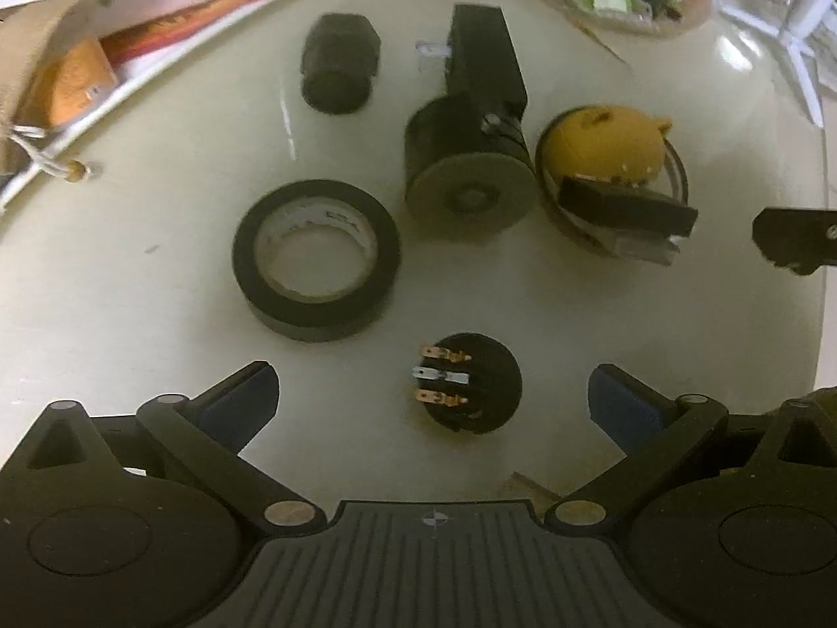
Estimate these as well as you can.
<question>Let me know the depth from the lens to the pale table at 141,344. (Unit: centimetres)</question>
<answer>18.8</answer>
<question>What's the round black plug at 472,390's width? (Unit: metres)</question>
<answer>0.041</answer>
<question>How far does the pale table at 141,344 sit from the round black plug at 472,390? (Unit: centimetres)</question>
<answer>14.5</answer>
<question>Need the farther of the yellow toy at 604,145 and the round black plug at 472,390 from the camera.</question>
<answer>yellow toy</answer>
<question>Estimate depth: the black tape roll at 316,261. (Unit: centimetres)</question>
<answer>22.3</answer>
